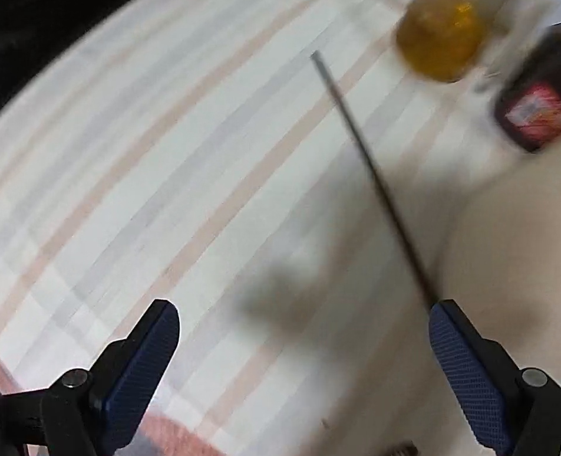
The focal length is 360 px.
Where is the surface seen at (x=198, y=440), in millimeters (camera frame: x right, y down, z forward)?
(-51, 130, 189)

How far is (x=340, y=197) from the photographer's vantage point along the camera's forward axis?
238 millimetres

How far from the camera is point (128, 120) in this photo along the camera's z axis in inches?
9.45

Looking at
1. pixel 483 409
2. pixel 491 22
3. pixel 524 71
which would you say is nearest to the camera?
pixel 483 409

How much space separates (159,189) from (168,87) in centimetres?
8.3

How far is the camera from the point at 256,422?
7.72 inches

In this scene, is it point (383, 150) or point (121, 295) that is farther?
point (383, 150)

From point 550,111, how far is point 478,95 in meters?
0.075

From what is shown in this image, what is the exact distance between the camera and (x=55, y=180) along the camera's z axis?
0.731 feet

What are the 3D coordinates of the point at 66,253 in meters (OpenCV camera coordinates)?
(-0.143, 0.020, 0.211)

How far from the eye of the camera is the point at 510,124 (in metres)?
0.256

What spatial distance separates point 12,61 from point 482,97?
44.1 centimetres

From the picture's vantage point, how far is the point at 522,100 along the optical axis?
9.09 inches

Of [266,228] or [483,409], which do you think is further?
[266,228]

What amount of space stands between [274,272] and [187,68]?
0.556 ft

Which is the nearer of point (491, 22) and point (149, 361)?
point (149, 361)

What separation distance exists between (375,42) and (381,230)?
17.0 centimetres

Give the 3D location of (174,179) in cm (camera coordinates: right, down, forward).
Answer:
(-7.1, -3.1, 23.2)

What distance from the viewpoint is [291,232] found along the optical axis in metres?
0.230

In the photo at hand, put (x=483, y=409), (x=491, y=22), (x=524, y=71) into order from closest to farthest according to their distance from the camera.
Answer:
(x=483, y=409)
(x=491, y=22)
(x=524, y=71)

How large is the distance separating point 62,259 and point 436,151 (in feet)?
0.925

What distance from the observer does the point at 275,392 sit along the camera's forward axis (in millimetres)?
202

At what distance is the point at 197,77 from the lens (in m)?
0.254
